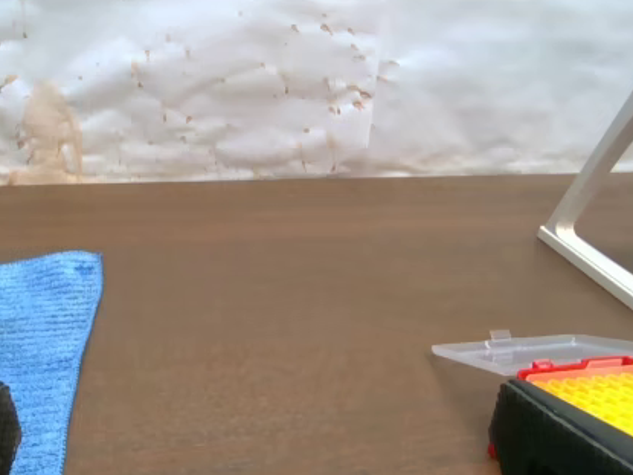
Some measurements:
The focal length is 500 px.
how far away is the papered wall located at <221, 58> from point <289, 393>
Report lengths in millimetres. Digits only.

387

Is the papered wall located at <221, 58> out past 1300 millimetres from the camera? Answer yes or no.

no

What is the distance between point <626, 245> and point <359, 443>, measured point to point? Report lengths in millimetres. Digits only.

421

